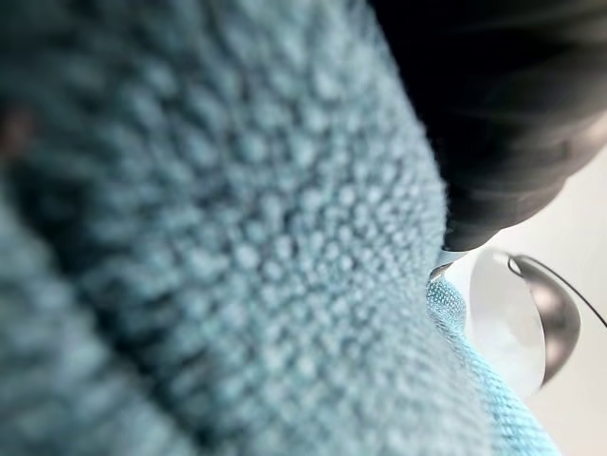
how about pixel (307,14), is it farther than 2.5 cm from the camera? Yep
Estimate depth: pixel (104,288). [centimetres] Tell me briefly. About 4.2 cm from the camera.
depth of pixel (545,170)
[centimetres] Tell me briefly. Roughly 6.4 cm from the viewpoint.
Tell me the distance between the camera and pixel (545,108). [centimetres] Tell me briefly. Looks like 5.1 cm.
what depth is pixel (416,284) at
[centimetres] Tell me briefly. Approximately 6.8 cm.
